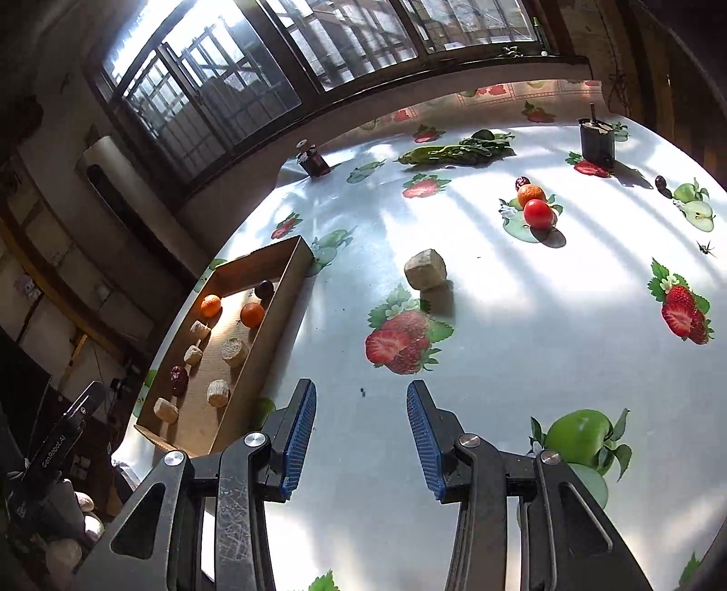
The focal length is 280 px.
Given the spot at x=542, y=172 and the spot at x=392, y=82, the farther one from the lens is the spot at x=392, y=82.
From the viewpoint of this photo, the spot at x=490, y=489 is 0.054 meters away.
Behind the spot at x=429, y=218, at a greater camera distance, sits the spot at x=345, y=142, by 0.322 meters.
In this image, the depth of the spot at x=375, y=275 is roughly 0.295 meters.
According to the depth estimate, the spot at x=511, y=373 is 0.170 meters from the camera.
